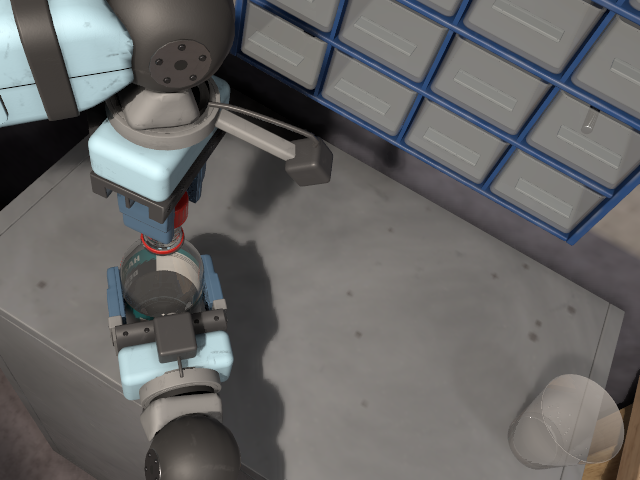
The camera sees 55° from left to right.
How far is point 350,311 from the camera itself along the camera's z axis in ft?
2.498

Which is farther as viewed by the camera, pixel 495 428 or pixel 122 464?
pixel 122 464

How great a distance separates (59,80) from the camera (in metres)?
0.297

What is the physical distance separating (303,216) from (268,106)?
0.652ft

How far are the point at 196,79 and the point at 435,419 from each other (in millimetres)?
523

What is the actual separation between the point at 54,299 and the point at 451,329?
47.7 centimetres

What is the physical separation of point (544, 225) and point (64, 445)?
3.473ft

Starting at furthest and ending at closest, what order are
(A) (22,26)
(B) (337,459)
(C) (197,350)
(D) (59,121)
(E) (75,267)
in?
(D) (59,121) > (E) (75,267) > (B) (337,459) > (C) (197,350) > (A) (22,26)

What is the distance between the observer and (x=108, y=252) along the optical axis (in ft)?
2.407

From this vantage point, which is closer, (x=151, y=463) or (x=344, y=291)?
(x=151, y=463)

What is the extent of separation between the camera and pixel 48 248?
72.0cm

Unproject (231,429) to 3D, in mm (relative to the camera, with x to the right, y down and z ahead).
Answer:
(-95, 203, 656)

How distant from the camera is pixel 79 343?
2.197 ft

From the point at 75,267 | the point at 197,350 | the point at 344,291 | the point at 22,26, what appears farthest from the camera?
the point at 344,291

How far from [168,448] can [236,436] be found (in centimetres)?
18.2

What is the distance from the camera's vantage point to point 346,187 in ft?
2.833

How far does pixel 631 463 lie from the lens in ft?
2.554

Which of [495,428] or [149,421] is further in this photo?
[495,428]

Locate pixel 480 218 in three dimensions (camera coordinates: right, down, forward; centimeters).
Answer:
(22.7, -3.0, 86.5)

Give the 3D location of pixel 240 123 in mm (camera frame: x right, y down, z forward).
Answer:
(-50, -73, 386)

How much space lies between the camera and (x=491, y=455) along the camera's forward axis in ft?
2.304

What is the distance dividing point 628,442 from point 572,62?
0.571m

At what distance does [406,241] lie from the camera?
836mm
